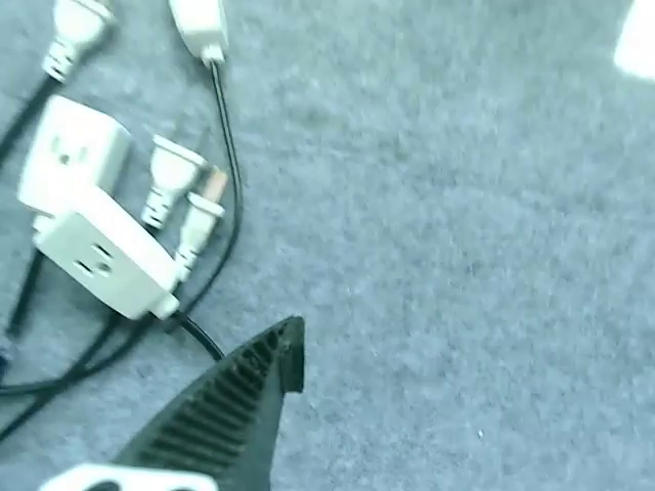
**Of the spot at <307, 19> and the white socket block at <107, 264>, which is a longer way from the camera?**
The spot at <307, 19>

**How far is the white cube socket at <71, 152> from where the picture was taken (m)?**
0.202 meters

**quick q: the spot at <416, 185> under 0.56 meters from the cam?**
Yes

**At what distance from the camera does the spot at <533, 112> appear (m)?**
0.252 meters

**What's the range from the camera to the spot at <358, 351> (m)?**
0.229 meters

